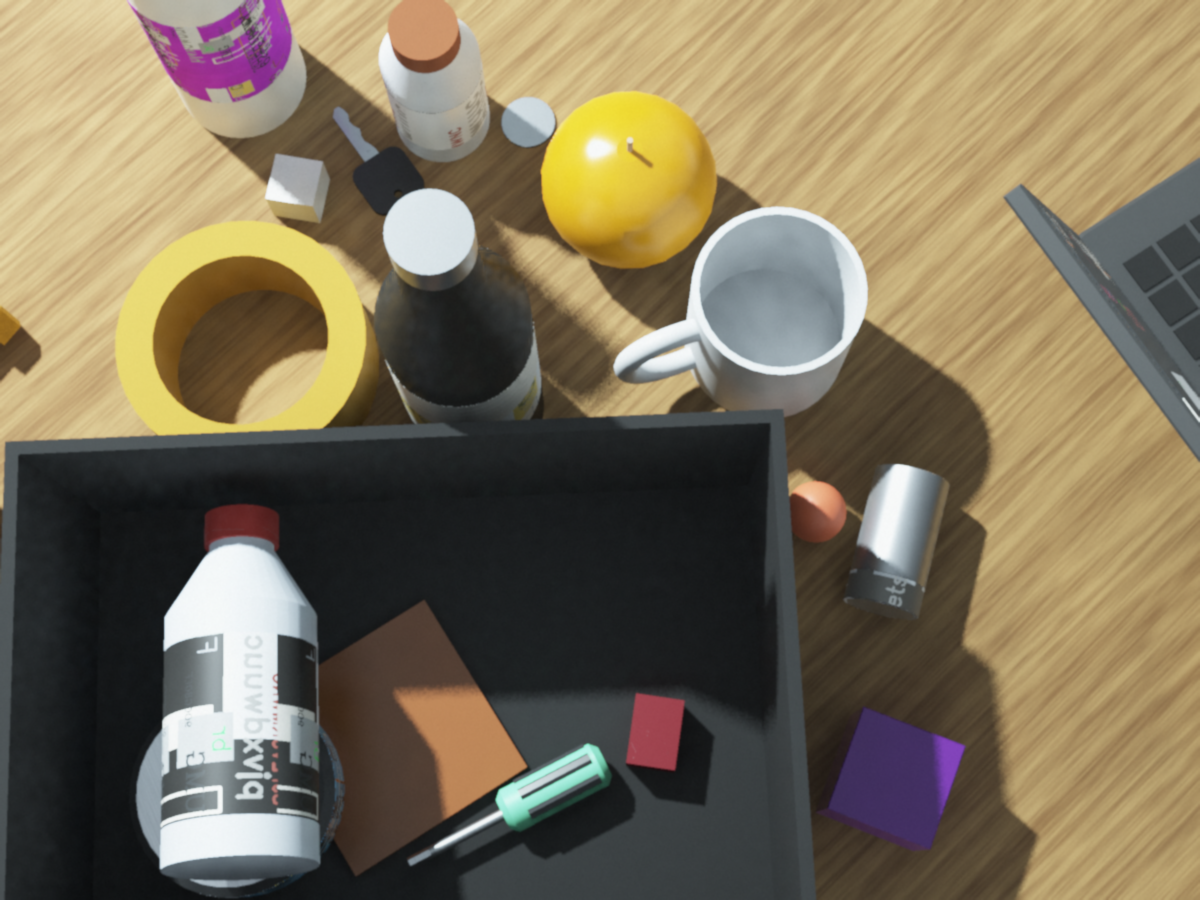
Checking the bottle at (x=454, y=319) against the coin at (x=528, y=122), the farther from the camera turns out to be the coin.
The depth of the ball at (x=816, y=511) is 31.2 inches.
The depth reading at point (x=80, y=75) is 34.3 inches.
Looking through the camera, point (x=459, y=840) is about 30.4 inches away.
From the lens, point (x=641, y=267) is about 32.3 inches away.
